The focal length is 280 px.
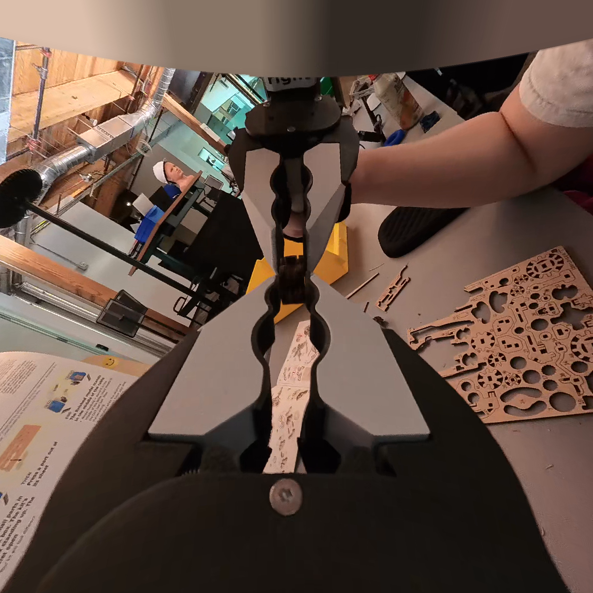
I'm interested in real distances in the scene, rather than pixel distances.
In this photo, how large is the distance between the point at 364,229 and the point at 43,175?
455.2 cm

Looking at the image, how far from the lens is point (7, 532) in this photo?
0.340m

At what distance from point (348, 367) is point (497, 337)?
11.40 inches

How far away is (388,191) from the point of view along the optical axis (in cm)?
32.5

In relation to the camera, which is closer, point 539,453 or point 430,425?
point 430,425

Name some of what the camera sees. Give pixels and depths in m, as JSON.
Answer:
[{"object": "grey table", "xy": [557, 491], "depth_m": 0.205}]

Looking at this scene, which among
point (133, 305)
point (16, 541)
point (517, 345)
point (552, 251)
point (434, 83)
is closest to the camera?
point (517, 345)

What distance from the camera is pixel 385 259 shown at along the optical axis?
1.723 ft

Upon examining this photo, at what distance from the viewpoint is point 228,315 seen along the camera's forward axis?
10.3 centimetres

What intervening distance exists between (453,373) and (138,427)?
1.068 ft

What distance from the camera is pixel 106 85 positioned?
4638 millimetres

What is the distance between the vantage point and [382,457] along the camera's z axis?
0.060 metres

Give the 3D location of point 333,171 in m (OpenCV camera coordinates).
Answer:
(0.024, -0.080, 0.182)

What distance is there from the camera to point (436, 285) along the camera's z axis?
397 mm

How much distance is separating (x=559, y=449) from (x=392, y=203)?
27.7 cm

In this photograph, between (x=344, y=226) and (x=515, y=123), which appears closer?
(x=515, y=123)

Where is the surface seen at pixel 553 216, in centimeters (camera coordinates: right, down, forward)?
(29.0, -8.9, 31.8)

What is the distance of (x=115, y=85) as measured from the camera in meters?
4.793
